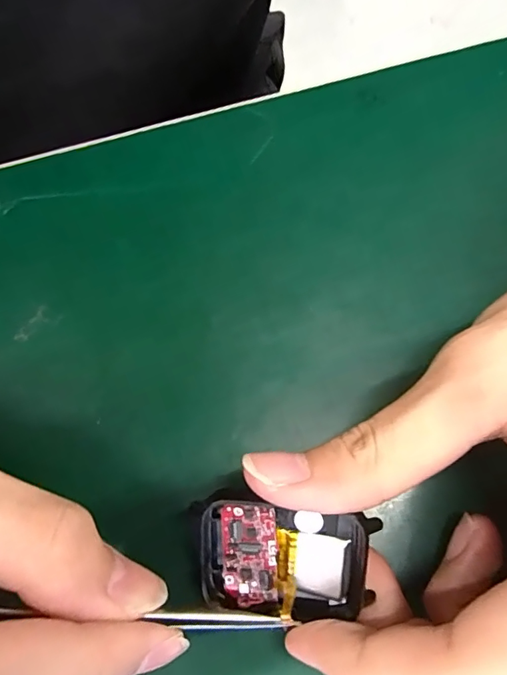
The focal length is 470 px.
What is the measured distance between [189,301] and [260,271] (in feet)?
0.094

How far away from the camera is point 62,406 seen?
0.157 metres

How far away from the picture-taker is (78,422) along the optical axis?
0.155 meters

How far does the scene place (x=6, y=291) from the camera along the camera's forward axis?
0.570ft

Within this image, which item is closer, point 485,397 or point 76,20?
point 485,397

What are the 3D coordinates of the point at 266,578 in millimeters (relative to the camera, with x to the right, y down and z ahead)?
(3, 66, 125)

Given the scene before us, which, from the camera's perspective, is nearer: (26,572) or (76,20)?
(26,572)

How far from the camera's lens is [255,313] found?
0.563 ft

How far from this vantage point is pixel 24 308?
0.170 meters

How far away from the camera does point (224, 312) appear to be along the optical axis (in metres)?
0.172

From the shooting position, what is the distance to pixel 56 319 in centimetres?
16.9

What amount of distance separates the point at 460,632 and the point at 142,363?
118 millimetres

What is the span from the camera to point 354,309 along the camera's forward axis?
0.564ft

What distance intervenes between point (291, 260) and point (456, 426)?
0.306ft

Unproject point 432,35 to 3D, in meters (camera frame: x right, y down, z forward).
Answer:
(0.482, -0.810, 1.333)

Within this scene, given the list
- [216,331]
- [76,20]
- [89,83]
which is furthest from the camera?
[89,83]

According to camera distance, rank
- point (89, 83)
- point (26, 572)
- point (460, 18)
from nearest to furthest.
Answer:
point (26, 572)
point (89, 83)
point (460, 18)

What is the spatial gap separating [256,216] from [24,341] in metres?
0.097

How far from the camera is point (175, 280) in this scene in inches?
6.90

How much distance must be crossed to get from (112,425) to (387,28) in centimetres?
149.4

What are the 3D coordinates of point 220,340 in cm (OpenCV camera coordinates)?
(-1.2, 0.1, 16.8)

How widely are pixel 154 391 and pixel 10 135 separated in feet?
0.727
